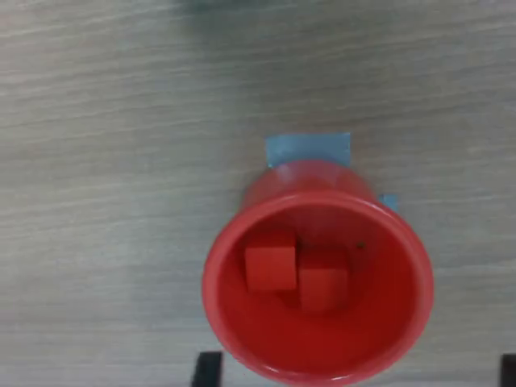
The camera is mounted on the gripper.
Q1. Would a finger opening of 0.012 metres be wide enough for the red cube at <269, 249>?
A1. no

Q2. With respect to the red bin at <316, 197>, what is the relative position of the red cube at <269, 249> along the camera's left/right, up/down and forward/back axes?
A2. left: 0.017 metres, down: 0.026 metres, forward: 0.050 metres

